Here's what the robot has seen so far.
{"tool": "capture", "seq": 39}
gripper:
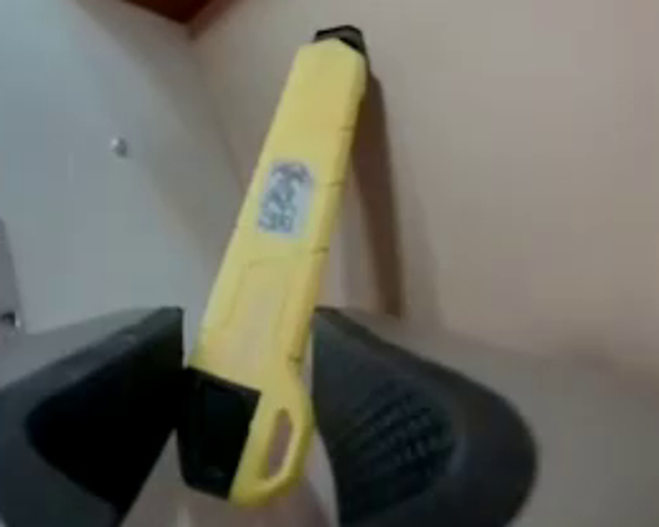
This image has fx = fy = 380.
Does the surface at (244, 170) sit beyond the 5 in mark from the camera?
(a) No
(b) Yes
b
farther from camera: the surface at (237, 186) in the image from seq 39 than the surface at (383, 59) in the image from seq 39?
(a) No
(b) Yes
b
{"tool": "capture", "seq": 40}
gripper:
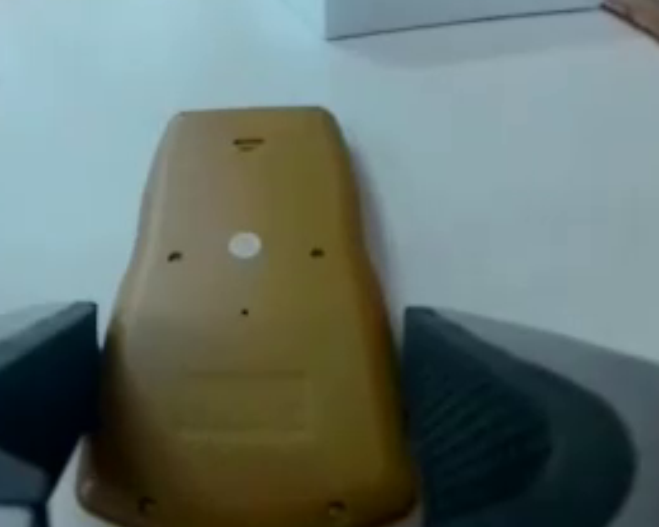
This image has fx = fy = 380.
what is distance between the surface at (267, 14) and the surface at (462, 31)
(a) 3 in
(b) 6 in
b
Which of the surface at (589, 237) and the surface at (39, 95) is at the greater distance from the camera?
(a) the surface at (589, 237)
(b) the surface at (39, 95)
b
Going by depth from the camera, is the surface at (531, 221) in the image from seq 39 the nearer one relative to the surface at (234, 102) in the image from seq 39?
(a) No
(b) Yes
b
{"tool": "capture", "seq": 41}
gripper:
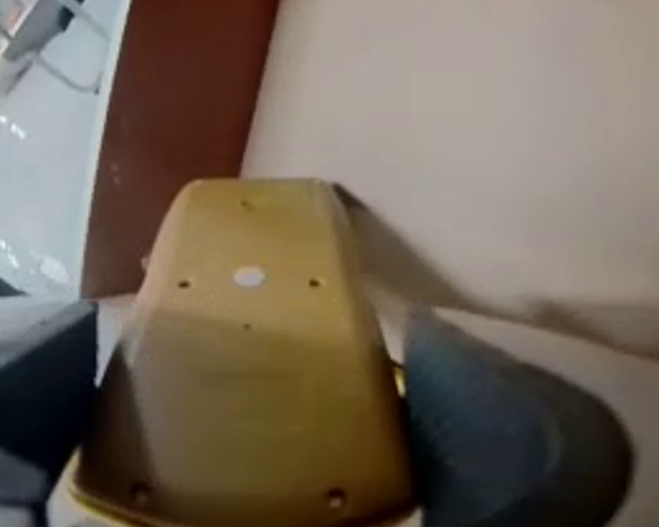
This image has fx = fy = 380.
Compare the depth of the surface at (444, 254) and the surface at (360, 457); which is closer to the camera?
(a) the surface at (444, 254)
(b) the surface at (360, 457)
b
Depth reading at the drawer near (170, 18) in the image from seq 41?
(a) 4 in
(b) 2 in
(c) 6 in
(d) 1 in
c
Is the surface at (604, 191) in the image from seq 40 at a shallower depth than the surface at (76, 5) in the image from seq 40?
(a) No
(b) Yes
b
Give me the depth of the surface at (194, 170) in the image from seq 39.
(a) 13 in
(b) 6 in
b
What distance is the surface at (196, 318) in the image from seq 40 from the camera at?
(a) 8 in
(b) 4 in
b
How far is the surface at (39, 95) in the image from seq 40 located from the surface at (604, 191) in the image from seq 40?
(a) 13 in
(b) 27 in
a
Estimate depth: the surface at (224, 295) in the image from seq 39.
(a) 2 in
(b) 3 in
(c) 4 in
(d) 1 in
c
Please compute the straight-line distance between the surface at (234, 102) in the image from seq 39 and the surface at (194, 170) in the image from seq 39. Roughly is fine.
2 in
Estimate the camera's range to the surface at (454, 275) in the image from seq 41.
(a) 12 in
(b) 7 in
b
